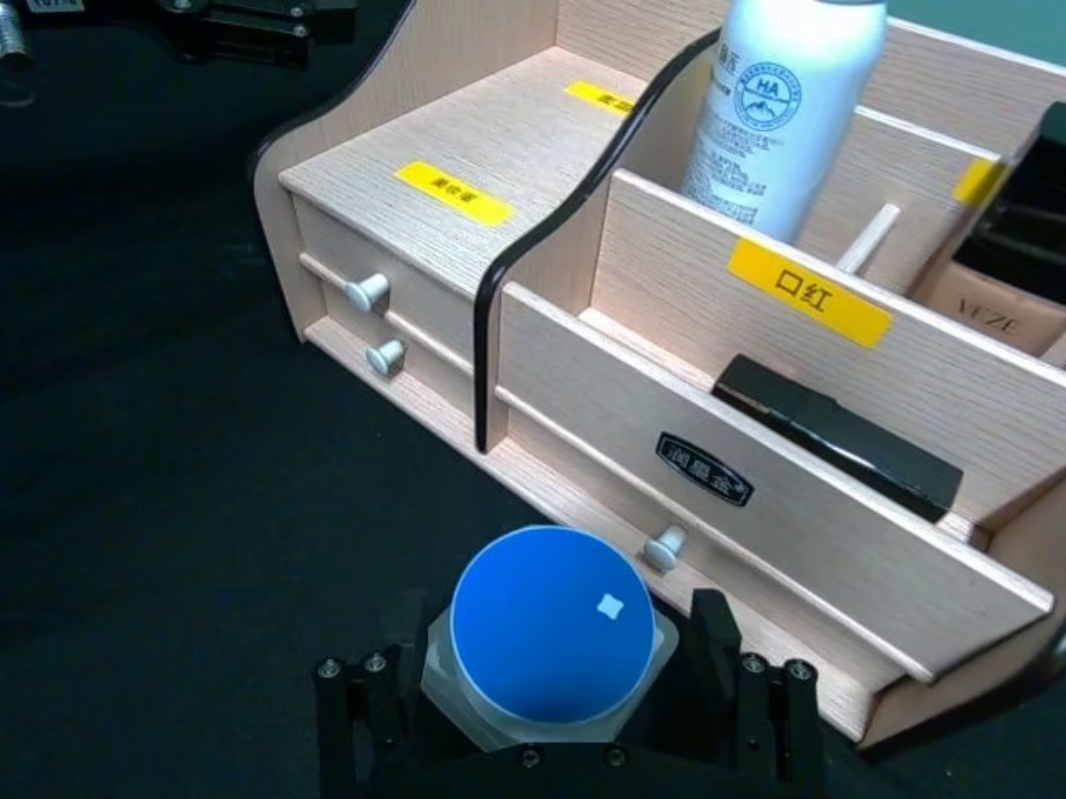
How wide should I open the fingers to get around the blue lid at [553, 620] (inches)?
About 2.0 inches
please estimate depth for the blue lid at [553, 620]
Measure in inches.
About 6.7 inches
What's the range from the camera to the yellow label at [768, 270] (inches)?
About 7.9 inches
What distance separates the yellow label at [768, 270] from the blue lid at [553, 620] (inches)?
About 4.8 inches
